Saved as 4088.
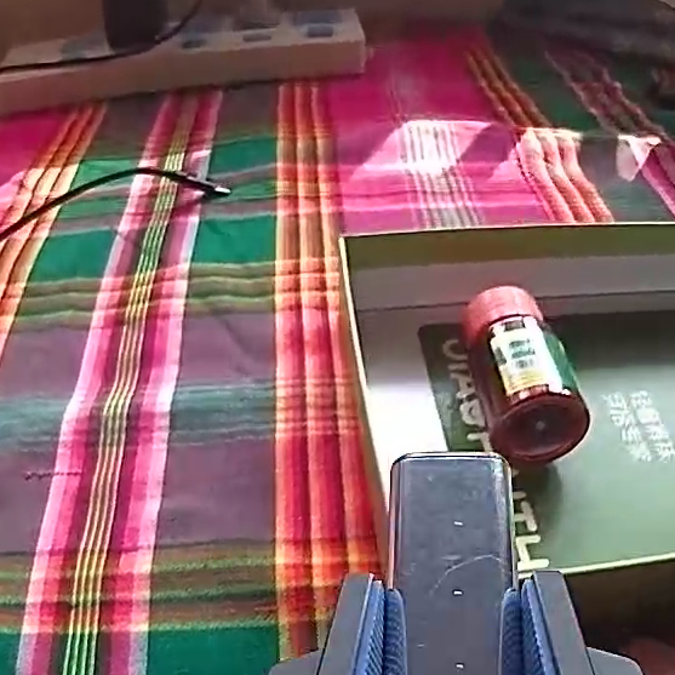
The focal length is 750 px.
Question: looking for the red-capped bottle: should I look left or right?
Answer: Right.

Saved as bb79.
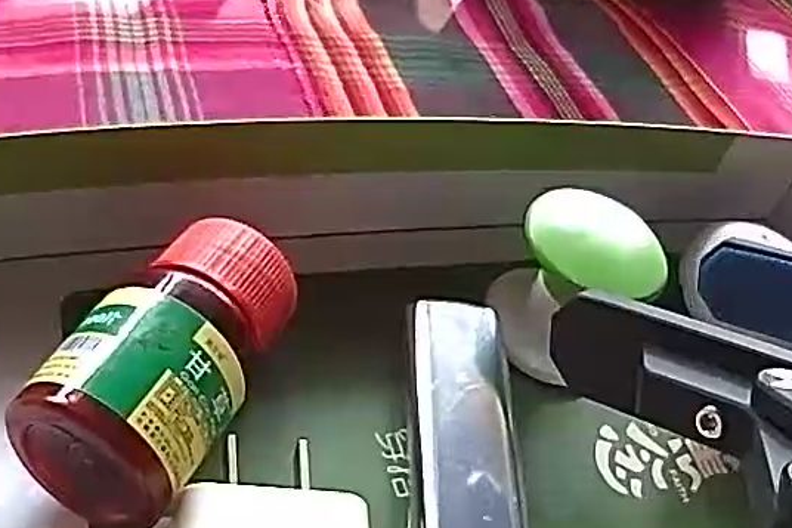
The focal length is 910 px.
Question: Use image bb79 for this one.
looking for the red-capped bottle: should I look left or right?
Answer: Left.

